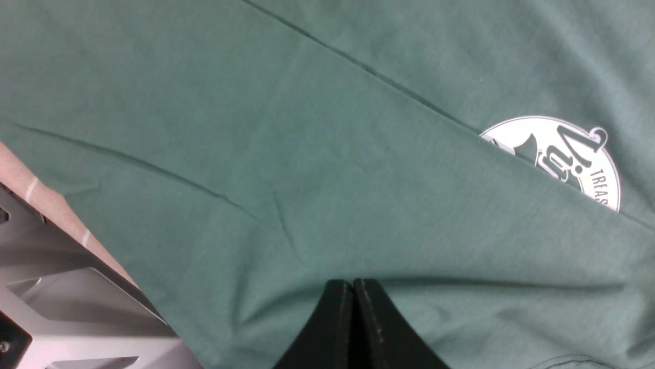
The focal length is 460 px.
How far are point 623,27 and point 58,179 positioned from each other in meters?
0.329

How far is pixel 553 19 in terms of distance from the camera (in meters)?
0.235

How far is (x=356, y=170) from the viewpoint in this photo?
0.253 meters

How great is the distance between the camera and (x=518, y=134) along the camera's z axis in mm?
239

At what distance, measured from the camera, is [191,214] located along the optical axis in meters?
0.273

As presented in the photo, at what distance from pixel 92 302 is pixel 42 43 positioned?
0.305m

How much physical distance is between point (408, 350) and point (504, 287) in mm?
188

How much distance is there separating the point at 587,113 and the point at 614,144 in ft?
0.066

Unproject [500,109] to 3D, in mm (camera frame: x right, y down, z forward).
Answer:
(84, -43, 240)

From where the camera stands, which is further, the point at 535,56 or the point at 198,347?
the point at 198,347

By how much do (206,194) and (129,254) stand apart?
0.064 m

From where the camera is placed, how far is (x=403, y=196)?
248 mm

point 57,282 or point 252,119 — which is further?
point 57,282

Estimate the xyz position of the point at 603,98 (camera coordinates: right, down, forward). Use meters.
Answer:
(0.133, -0.047, 0.233)

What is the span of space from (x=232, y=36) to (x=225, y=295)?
149mm

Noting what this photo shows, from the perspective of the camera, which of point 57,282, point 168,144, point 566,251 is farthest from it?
point 57,282

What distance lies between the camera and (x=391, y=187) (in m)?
0.249

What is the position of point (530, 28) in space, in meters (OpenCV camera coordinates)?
(0.098, -0.083, 0.237)

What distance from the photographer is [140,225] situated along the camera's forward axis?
28.2cm

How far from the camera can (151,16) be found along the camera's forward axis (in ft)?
0.896

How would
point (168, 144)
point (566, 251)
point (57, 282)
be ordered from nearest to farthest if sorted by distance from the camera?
point (566, 251) → point (168, 144) → point (57, 282)

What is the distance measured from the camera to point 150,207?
0.280 meters
